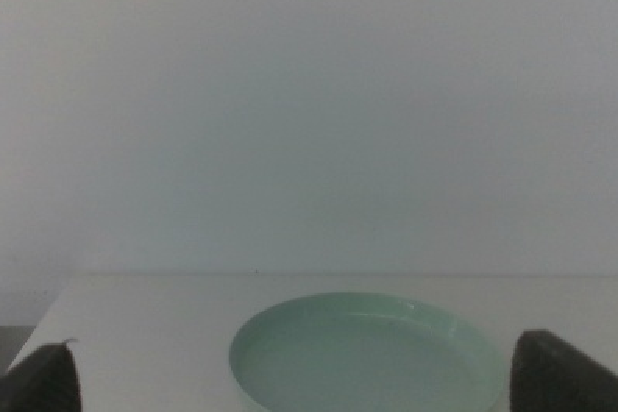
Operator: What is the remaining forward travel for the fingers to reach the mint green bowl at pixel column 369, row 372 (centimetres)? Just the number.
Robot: 32.6
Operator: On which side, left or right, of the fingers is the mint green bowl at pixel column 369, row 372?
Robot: right
